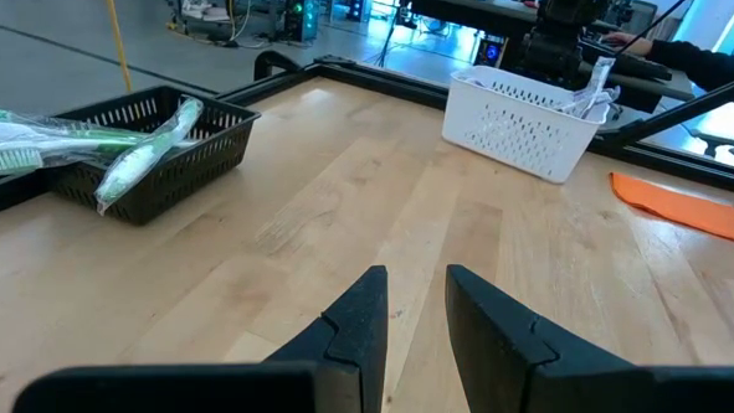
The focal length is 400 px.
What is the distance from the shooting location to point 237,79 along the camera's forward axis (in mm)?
3236

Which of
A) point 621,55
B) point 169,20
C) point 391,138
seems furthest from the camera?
point 169,20

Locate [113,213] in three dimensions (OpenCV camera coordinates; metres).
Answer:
(-0.185, 0.005, 0.297)

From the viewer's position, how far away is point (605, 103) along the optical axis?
52.3 centimetres

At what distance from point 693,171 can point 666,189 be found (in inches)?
4.19

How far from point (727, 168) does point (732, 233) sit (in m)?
0.23

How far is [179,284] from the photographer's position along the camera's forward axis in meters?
0.26

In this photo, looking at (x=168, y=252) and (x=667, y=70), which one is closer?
(x=168, y=252)

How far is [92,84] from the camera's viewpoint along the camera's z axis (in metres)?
2.66

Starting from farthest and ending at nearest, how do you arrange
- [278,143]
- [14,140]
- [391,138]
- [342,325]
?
1. [391,138]
2. [278,143]
3. [14,140]
4. [342,325]

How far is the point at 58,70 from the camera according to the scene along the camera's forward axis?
2781 millimetres

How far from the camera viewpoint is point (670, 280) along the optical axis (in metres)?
0.35

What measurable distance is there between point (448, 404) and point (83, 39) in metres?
4.33

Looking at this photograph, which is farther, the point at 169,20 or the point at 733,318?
the point at 169,20

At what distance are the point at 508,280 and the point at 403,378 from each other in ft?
0.44

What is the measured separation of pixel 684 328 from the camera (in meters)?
0.30

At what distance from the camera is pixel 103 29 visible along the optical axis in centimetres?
379.6

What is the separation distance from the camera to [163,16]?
4.60m

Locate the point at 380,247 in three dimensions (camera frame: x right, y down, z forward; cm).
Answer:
(1.1, 3.3, 32.7)

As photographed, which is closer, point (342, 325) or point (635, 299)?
point (342, 325)

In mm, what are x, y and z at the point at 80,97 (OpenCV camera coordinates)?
(-1754, -668, 2483)

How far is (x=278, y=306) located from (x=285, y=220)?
0.10m
